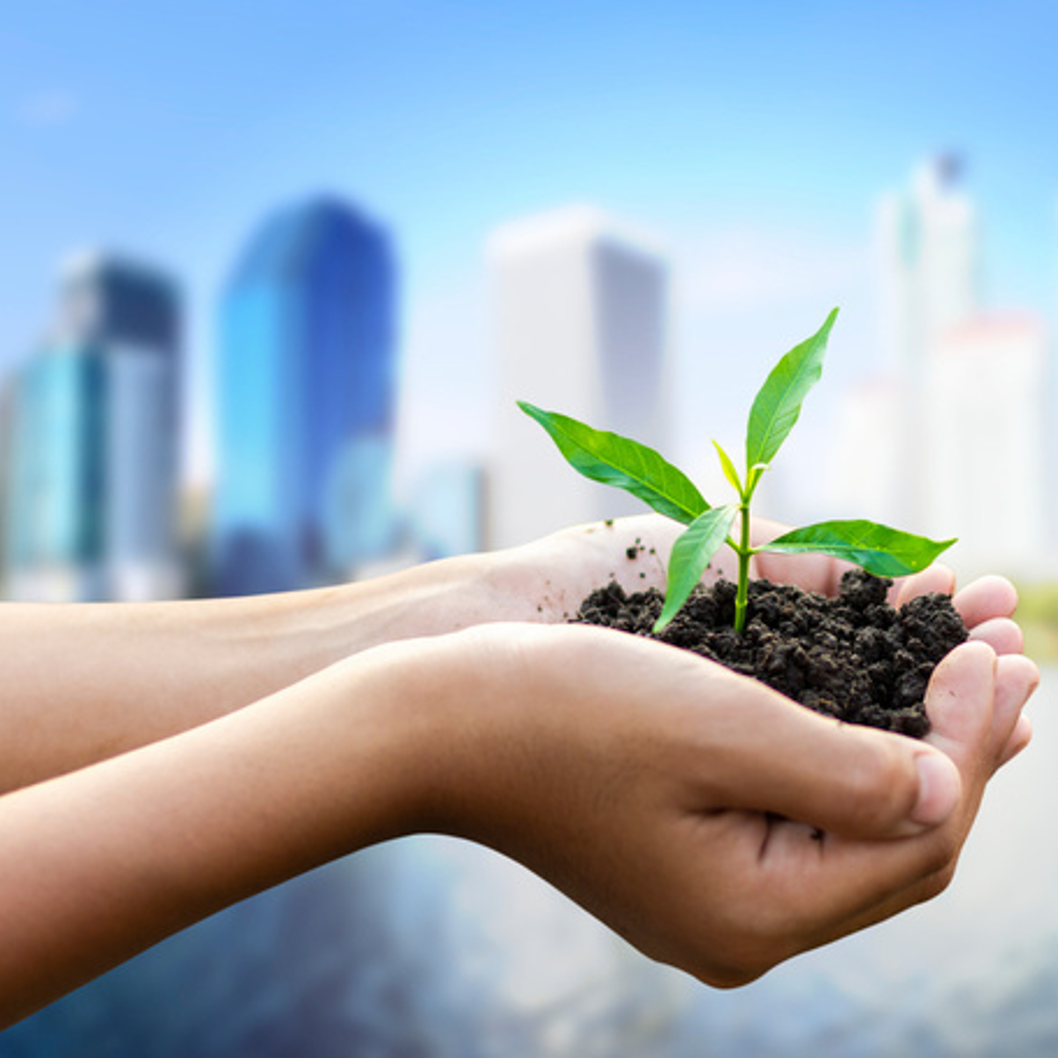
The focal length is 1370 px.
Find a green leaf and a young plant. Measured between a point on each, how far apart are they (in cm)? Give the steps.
Green leaf: pixel (622, 465), depth ≈ 38.5 cm
Young plant: pixel (718, 520), depth ≈ 36.3 cm
Gap across the image ≈ 3.1 cm
Depth gap = 38.5 - 36.3 = 2.2 cm
Distance = √(gap across the image² + depth gap²) = √(3.1² + 2.2²) = 3.8 cm
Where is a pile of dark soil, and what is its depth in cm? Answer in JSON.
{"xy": [808, 641], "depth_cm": 40.3}
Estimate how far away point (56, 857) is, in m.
0.310
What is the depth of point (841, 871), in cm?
33.3
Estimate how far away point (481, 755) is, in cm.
33.7
